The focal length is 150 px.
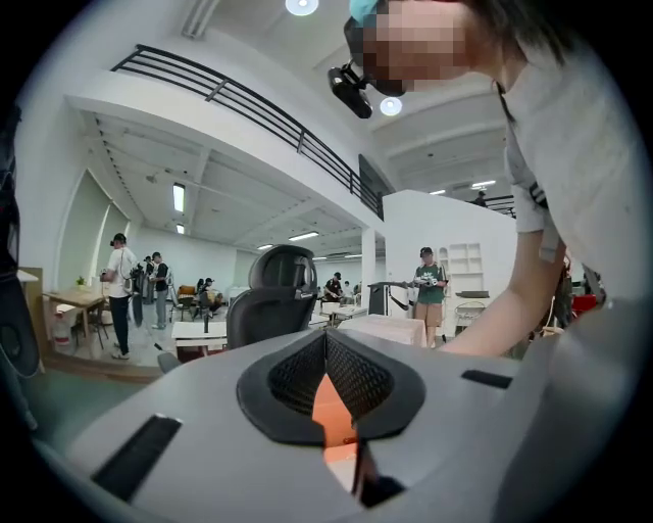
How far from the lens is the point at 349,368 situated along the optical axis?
0.079 m

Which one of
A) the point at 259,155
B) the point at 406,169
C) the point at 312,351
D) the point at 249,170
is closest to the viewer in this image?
the point at 312,351

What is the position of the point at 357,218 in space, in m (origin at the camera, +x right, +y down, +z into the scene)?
(0.617, -0.793, 2.886)

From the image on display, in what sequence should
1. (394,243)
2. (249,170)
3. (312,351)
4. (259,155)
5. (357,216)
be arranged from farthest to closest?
1. (394,243)
2. (357,216)
3. (249,170)
4. (259,155)
5. (312,351)

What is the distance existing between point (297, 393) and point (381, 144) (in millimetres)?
4910

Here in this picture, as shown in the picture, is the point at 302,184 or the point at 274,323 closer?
the point at 274,323

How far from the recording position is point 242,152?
4.254 feet

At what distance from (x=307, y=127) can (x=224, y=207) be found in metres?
2.239

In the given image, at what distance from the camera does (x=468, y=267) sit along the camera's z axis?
2.454 m

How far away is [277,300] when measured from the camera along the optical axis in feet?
1.484

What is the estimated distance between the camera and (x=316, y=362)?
3.66 inches

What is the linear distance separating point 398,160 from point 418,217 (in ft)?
7.065

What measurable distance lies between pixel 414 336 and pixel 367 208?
2.765 meters

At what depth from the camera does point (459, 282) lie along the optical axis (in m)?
2.564

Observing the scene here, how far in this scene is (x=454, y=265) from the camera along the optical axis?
263.7cm

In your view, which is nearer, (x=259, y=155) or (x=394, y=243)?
(x=259, y=155)

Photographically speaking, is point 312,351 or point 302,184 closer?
point 312,351

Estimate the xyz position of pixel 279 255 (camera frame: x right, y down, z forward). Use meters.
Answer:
(-0.159, -0.011, 0.512)

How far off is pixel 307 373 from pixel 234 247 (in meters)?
4.684

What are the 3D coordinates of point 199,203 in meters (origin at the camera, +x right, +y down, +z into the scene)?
(-2.493, -1.093, 2.442)

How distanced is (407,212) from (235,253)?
463.4 cm

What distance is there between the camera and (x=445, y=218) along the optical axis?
2.780 meters

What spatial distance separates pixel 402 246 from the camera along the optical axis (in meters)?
3.286
